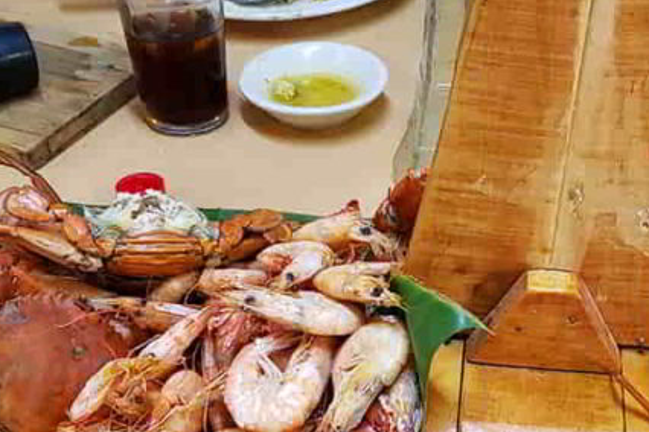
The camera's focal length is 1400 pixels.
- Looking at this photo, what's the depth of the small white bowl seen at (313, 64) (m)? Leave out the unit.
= 1.134
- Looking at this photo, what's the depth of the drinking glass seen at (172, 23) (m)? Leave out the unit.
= 1.049
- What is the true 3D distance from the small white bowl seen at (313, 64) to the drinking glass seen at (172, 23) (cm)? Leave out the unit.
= 12.8
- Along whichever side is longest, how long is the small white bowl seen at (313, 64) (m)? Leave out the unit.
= 0.120
